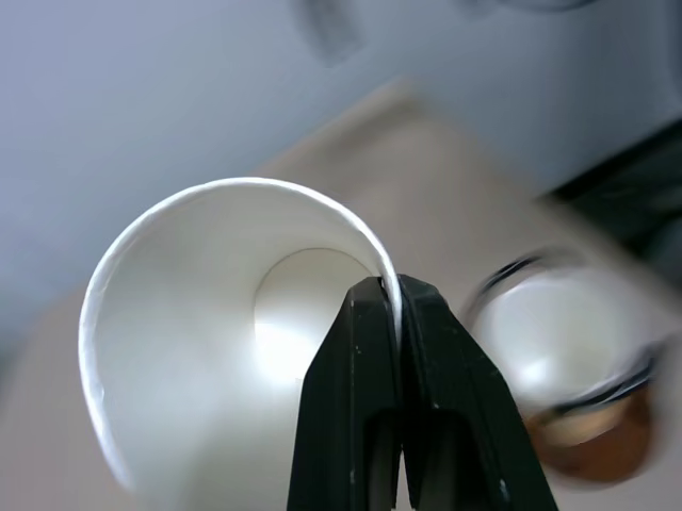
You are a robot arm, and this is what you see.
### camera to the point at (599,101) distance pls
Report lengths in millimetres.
Roughly 906 millimeters from the viewpoint.

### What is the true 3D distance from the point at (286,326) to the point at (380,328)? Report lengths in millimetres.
Best guess: 79 millimeters.

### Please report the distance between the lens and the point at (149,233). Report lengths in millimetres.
That's 90 millimeters.

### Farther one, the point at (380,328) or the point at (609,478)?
The point at (609,478), by depth.

